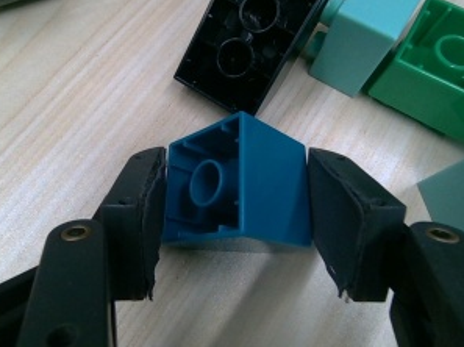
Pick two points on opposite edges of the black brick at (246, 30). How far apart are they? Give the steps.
Real size ≈ 3.0 cm
Endpoints: (206, 10), (289, 51)
Apparent size = sqrt((289 - 206)^2 + (51 - 10)^2) = 93 px
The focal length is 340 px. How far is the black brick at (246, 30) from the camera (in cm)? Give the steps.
Depth = focal length * real size / apparent size = 340 * 3.0 / 93 = 11.0 cm
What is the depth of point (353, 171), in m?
0.080
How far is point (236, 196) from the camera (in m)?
0.080
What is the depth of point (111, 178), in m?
0.114
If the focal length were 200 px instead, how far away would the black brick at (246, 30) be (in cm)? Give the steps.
Depth = focal length * real size / apparent size = 200 * 3.0 / 93 = 6.5 cm
